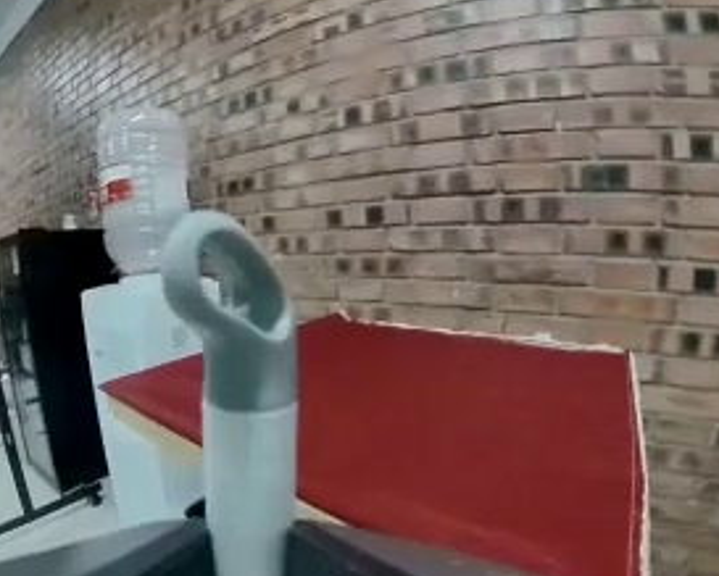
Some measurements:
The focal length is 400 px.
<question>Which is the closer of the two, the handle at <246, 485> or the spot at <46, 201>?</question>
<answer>handle at <246, 485></answer>
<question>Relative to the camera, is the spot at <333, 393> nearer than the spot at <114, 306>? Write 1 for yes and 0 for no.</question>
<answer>1</answer>
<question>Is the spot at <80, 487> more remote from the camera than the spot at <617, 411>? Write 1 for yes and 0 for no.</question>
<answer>1</answer>
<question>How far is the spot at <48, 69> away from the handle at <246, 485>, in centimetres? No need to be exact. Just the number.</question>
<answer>236</answer>
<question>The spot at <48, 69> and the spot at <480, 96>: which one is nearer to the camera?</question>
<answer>spot at <480, 96></answer>
